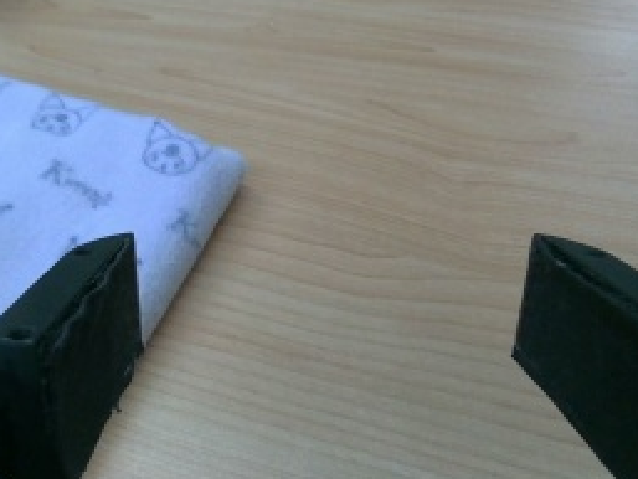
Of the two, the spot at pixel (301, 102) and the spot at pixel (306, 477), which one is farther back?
the spot at pixel (301, 102)
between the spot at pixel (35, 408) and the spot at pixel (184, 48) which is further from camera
the spot at pixel (184, 48)
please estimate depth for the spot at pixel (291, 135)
254 millimetres
